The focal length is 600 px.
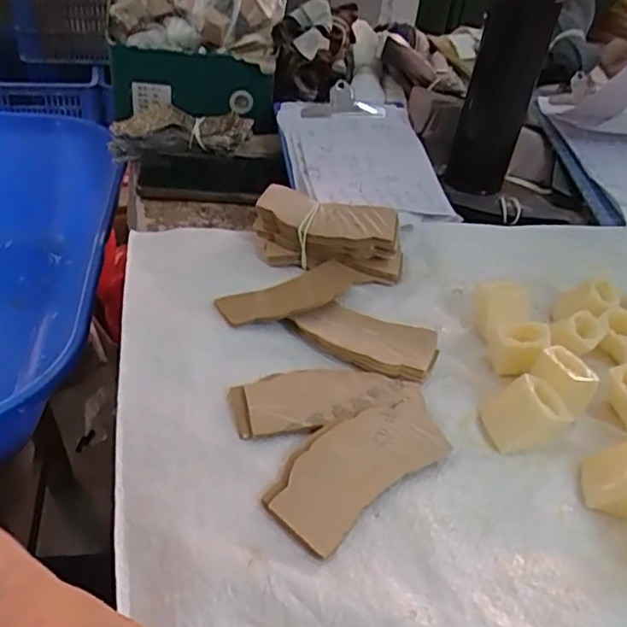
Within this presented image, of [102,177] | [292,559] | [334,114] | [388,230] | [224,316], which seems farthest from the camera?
[102,177]

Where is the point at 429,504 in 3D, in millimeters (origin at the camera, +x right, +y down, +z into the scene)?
(64, 105, 333)

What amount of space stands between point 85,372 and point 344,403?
40.39 inches

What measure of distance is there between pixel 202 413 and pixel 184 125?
0.372 meters

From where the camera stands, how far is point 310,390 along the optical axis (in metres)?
0.383

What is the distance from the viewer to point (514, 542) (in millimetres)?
324

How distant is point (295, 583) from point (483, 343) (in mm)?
242

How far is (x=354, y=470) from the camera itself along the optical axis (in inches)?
13.30

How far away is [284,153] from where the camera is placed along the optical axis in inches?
23.85

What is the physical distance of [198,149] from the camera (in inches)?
25.18

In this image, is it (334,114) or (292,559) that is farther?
(334,114)

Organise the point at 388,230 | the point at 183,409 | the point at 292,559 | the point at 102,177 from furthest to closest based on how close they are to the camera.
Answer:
the point at 102,177
the point at 388,230
the point at 183,409
the point at 292,559

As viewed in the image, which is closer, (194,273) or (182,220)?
(194,273)

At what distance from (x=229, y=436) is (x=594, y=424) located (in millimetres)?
243

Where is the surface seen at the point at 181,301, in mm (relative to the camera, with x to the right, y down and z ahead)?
(-97, -9, 443)

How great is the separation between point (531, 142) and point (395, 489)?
506mm

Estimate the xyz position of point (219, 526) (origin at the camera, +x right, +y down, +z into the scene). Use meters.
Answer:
(-0.048, 0.109, 0.307)

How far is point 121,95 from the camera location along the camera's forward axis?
24.63 inches

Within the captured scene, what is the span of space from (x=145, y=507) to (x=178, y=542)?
0.028 m

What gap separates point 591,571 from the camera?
0.314 metres

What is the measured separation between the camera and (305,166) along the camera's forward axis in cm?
58.0

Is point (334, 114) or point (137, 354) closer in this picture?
point (137, 354)

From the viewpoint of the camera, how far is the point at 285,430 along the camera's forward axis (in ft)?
1.174
